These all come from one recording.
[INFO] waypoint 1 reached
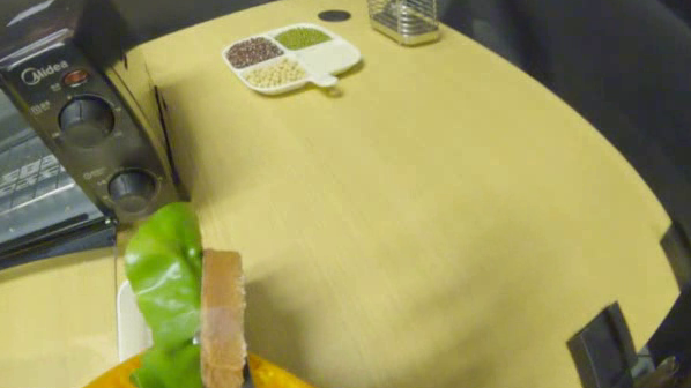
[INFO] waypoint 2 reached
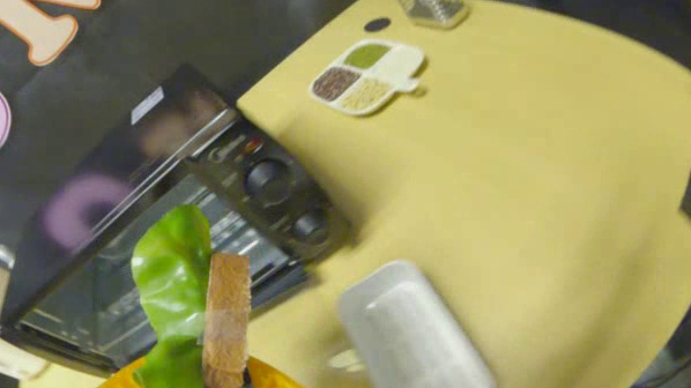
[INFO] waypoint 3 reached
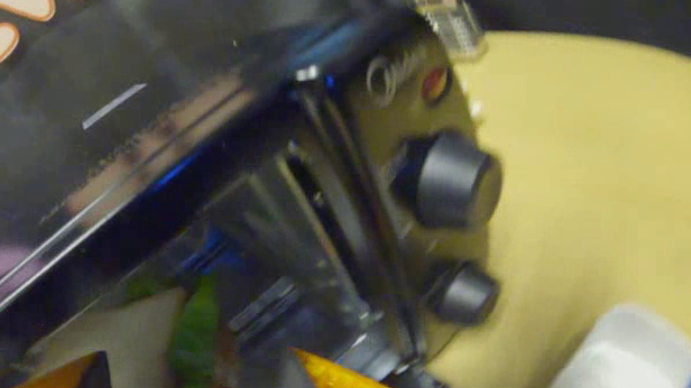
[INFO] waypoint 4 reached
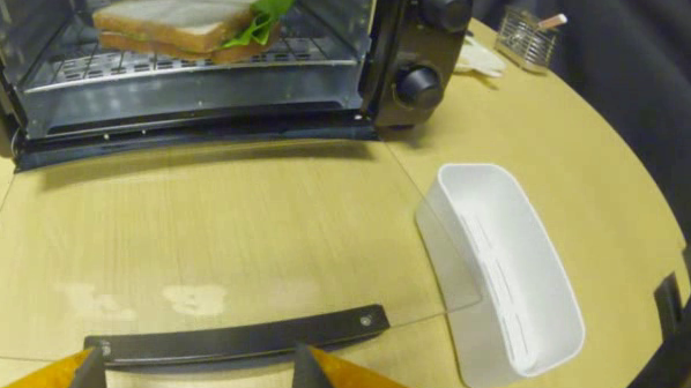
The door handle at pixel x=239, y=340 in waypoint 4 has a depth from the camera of 159mm.
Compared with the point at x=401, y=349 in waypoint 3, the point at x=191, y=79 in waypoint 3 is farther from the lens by 341mm.
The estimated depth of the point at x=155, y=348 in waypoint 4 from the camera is 143mm.
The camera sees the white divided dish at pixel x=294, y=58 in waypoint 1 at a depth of 443mm.
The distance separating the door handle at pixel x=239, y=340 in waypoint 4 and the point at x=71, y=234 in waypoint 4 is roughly 131mm.
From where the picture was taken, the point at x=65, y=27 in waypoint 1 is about 167mm away.
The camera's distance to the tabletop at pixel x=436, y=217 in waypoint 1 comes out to 287mm.
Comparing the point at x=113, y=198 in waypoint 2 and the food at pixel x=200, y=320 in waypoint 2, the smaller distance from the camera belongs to the food at pixel x=200, y=320 in waypoint 2.
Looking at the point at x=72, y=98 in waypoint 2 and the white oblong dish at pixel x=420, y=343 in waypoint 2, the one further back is the point at x=72, y=98 in waypoint 2.
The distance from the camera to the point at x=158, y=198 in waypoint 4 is 221mm.
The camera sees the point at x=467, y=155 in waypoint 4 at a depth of 321mm.
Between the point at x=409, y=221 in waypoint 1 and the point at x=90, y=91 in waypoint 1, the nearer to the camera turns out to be the point at x=90, y=91 in waypoint 1.
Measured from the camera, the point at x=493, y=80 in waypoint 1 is 427mm away.
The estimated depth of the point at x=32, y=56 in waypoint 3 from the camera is 337mm.
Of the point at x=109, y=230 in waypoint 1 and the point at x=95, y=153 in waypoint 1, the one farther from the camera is the point at x=109, y=230 in waypoint 1.
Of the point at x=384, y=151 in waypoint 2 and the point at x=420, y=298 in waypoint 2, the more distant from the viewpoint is the point at x=384, y=151 in waypoint 2.
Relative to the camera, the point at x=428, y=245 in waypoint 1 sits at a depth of 270mm.
